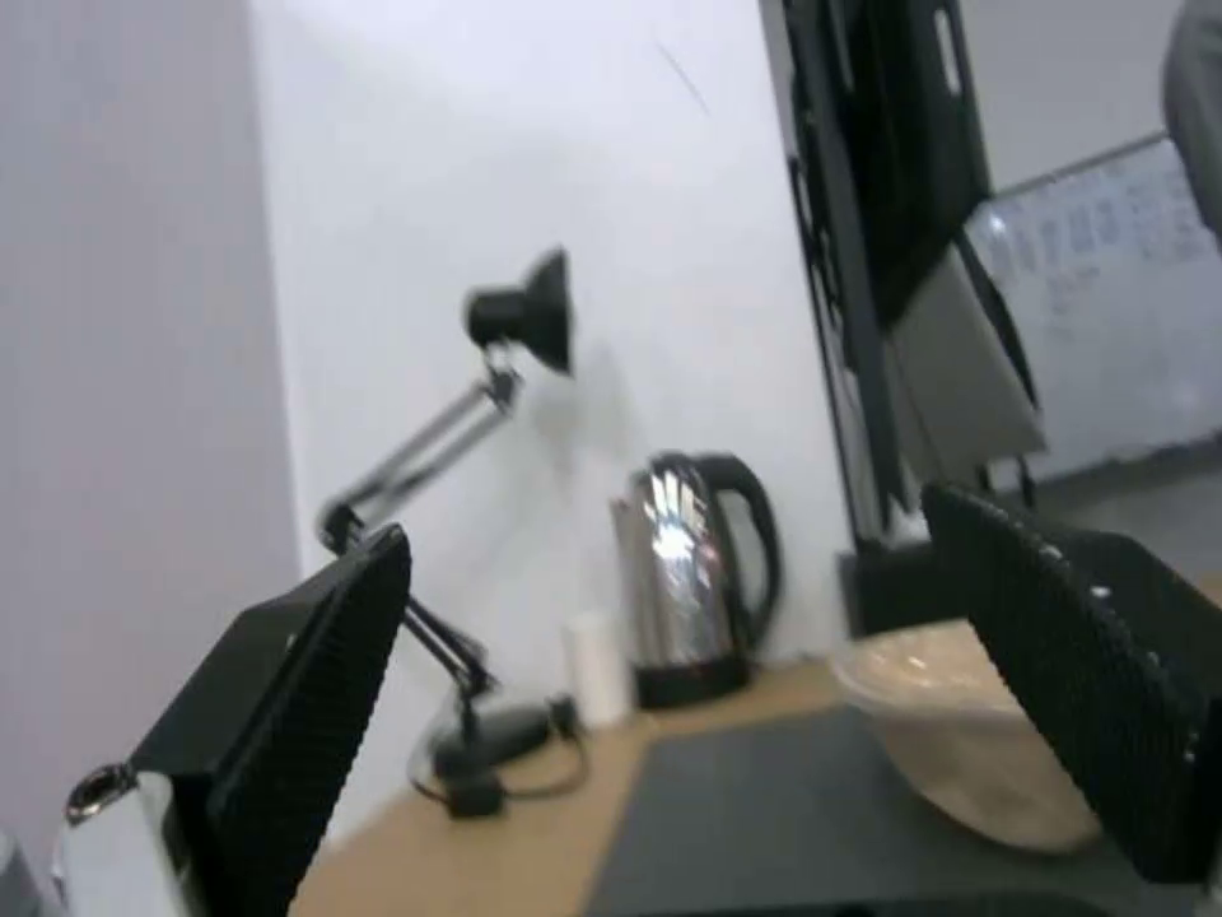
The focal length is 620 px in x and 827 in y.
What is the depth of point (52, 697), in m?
0.72
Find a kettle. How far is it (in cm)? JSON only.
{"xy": [698, 634], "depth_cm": 73.0}
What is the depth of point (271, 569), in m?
0.98
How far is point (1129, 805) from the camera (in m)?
0.07
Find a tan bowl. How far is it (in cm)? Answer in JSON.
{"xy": [948, 721], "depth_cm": 29.0}
